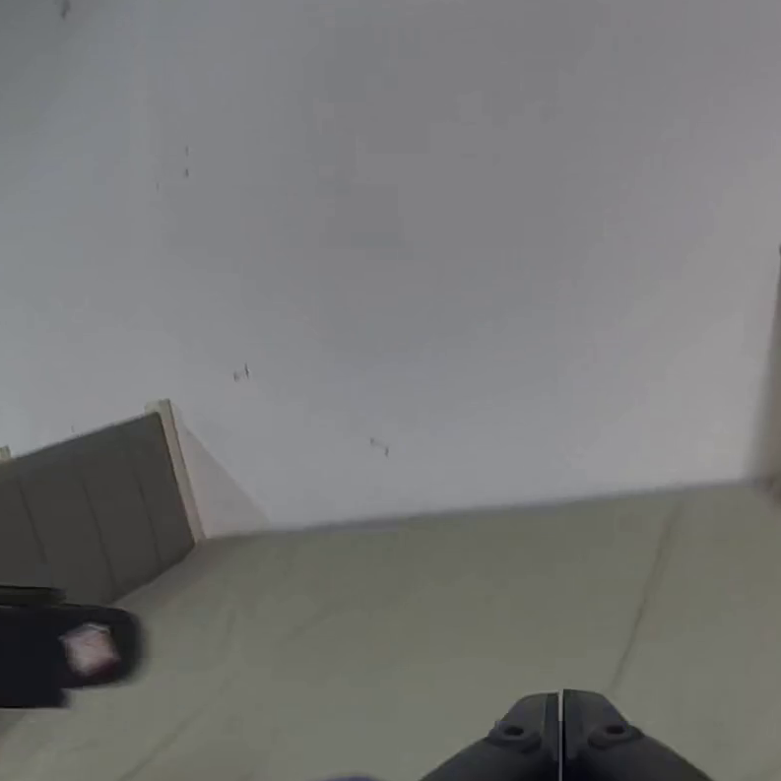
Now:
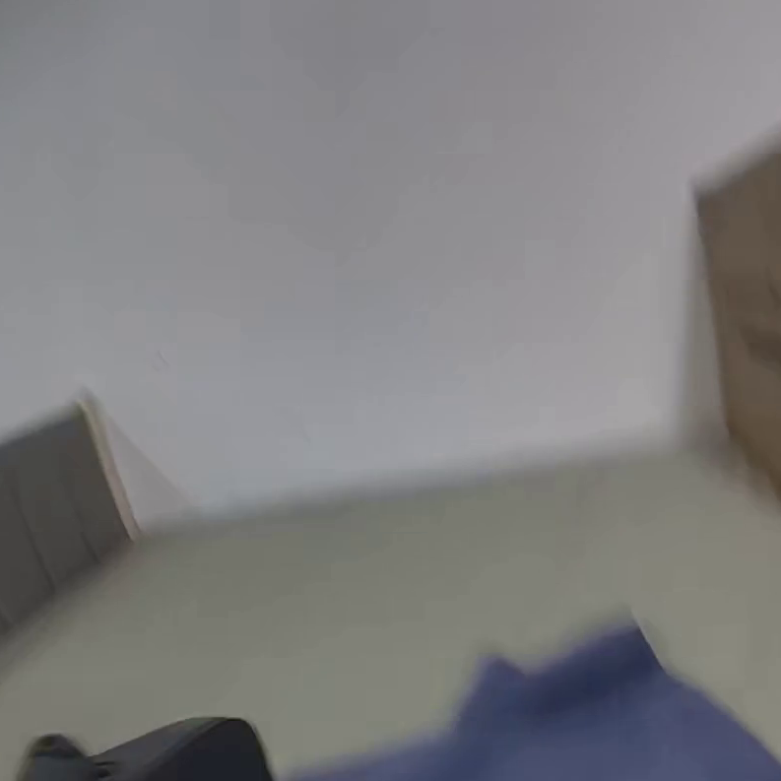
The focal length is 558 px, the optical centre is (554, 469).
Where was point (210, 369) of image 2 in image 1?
[295, 387]
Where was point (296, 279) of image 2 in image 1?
[391, 305]
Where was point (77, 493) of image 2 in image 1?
[147, 497]
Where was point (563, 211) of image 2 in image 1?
[657, 259]
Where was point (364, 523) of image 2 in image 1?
[450, 549]
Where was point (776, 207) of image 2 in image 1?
out of view
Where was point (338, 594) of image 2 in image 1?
[434, 616]
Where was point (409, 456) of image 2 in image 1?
[491, 487]
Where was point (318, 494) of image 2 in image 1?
[396, 518]
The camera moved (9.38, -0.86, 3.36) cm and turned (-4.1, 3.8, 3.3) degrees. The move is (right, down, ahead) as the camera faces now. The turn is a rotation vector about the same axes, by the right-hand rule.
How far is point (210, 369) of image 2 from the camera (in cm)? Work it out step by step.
Same point in image 1: (295, 387)
Lens distortion: too large to triangulate
Depth ≈ 111.9 cm
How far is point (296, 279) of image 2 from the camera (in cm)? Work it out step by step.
Same point in image 1: (391, 305)
Lens distortion: too large to triangulate
Depth ≈ 106.1 cm
